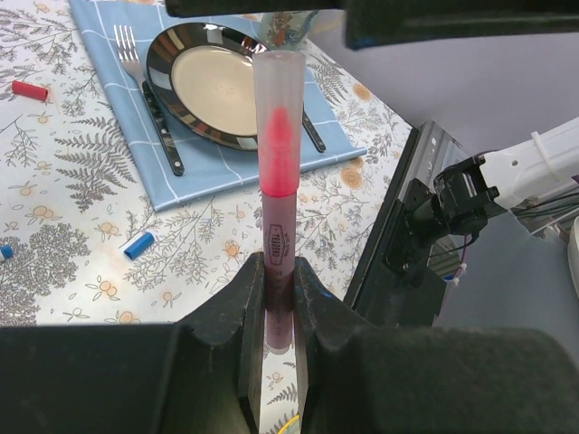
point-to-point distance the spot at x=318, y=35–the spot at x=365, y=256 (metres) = 0.463
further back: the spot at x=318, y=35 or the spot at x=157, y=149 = spot at x=318, y=35
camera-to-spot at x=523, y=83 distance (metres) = 0.619
